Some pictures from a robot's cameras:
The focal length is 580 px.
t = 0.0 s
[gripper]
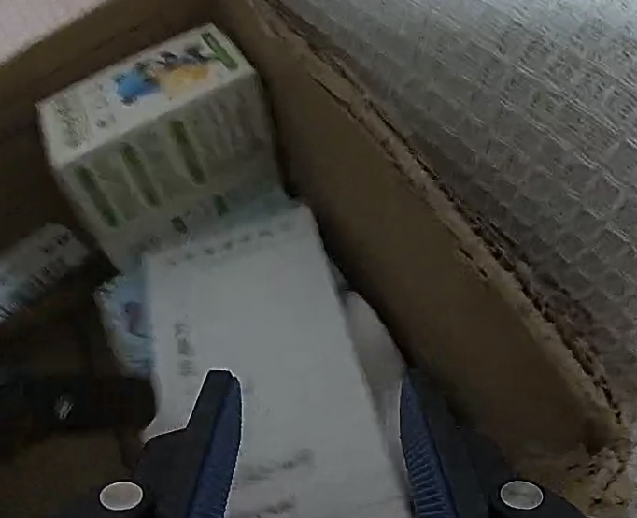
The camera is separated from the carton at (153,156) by 21 centimetres.
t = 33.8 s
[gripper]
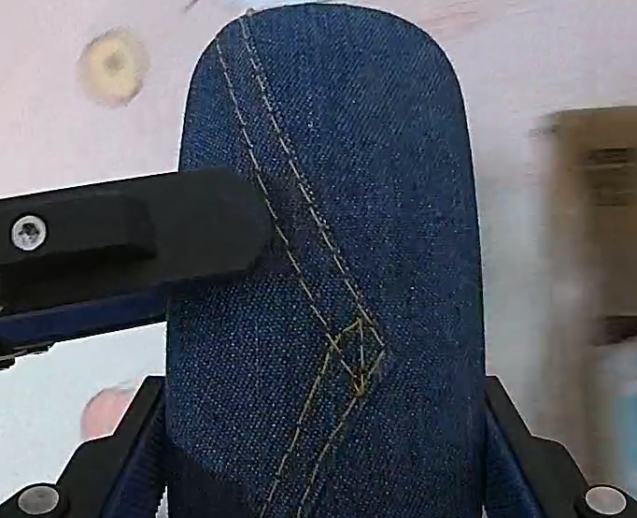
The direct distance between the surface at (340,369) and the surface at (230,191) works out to 4 centimetres.
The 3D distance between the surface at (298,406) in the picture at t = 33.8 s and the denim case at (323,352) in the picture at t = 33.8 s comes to 1 centimetre.
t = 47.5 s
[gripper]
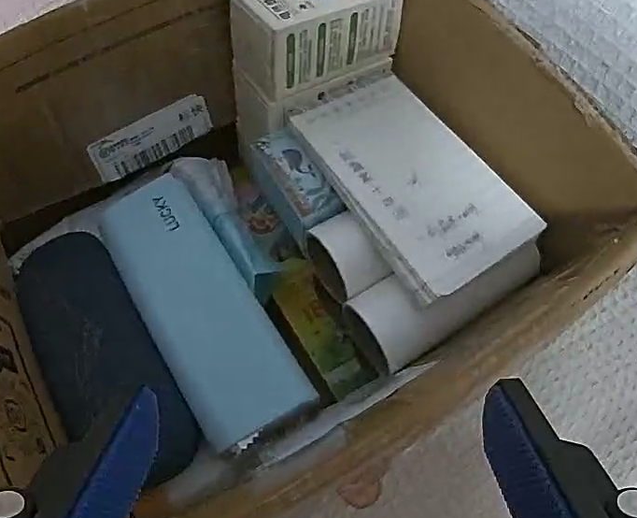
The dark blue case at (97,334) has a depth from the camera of 33 centimetres.
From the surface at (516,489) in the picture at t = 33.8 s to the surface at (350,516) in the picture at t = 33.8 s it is 3 centimetres.
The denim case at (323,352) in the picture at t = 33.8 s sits 10 centimetres from the camera.
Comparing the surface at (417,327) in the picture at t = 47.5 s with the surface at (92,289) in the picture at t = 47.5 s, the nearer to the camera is the surface at (417,327) in the picture at t = 47.5 s.
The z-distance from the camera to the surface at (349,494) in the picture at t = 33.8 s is 10 centimetres.
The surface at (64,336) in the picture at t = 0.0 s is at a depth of 32 centimetres.
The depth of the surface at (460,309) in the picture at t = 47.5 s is 29 centimetres.
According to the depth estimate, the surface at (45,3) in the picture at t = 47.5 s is 45 centimetres from the camera.
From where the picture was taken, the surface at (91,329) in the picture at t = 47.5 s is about 33 centimetres away.
